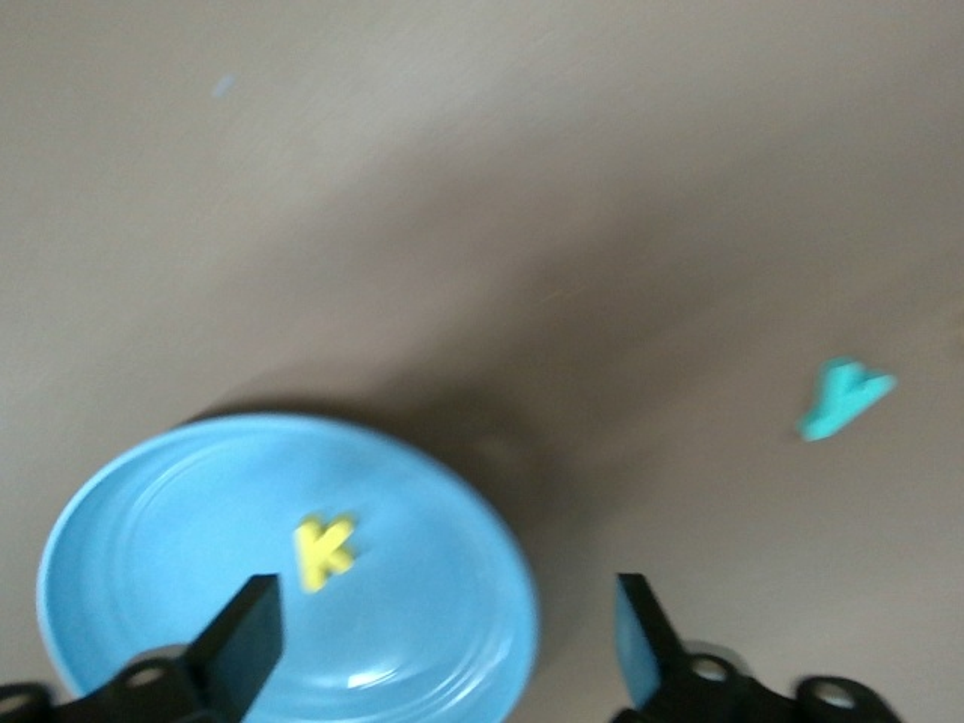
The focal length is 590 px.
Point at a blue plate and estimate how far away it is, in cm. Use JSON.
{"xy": [419, 633], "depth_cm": 25.9}
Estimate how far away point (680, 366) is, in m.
0.225
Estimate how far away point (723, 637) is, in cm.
27.3
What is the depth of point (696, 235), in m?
0.208
